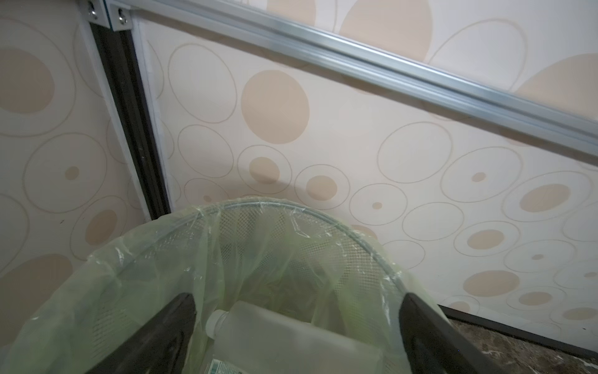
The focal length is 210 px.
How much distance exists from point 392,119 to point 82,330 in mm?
363

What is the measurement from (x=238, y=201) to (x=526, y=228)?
0.503m

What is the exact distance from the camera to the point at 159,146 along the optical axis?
389 mm

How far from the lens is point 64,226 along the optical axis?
0.959 feet

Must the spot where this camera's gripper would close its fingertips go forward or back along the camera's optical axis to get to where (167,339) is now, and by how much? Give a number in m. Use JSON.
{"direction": "back", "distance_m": 0.019}

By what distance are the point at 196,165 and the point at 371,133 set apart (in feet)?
1.062

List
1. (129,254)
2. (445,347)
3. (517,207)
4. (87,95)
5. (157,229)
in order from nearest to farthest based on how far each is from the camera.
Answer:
(445,347), (129,254), (157,229), (87,95), (517,207)

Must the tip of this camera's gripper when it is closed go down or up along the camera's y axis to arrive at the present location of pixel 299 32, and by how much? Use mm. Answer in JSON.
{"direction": "up", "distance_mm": 210}

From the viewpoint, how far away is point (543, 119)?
0.795ft

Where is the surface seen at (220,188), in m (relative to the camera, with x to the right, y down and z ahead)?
(-0.158, 0.002, 0.433)

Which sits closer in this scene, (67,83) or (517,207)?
(67,83)

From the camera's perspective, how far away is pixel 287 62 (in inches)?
10.90

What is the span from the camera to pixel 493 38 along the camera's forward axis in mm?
228

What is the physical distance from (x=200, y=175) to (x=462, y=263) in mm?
585

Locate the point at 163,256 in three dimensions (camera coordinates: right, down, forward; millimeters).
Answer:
(-117, 57, 183)

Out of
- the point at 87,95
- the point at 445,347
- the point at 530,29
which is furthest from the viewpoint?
the point at 87,95

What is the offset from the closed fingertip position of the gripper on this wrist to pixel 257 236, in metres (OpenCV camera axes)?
(-0.046, 0.005, 0.158)

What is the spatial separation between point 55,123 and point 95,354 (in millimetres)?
260

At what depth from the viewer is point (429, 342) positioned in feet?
0.246

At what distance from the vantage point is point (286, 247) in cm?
25.9

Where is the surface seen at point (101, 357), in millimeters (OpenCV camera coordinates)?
(-131, 107, 140)

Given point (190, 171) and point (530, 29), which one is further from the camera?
point (190, 171)

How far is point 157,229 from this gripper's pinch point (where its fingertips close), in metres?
0.147

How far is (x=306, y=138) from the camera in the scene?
339mm

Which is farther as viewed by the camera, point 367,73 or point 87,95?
point 87,95

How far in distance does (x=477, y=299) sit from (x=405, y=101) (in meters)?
0.539

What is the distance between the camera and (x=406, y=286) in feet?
0.636
